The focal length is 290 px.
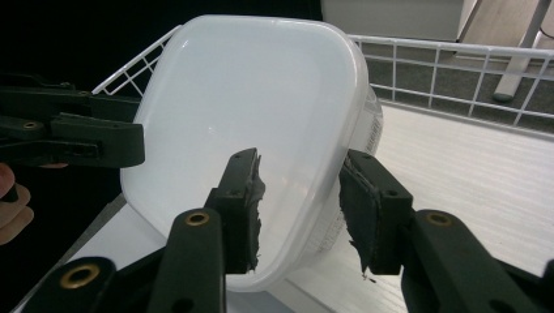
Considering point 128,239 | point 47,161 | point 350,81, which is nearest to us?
point 350,81

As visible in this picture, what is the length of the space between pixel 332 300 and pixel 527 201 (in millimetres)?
114

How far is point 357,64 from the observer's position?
0.12 meters

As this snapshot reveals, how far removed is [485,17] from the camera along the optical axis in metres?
1.54

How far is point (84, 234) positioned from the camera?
4.690 feet

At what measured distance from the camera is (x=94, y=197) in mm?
1384

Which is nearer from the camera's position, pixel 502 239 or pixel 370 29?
pixel 502 239

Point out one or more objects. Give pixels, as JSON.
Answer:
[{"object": "wire rack", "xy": [457, 72]}]

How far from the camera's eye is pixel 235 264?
77mm

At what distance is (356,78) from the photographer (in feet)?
0.37

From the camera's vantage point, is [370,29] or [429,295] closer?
[429,295]

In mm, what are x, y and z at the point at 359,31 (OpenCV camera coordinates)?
(489, -729, 1657)

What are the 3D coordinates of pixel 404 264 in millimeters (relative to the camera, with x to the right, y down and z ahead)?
(32, 27, 71)

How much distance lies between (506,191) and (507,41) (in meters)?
1.70

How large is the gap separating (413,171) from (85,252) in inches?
20.77

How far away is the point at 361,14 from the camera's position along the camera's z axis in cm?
156.3

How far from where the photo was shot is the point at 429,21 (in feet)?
4.59

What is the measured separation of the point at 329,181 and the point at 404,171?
0.09 meters
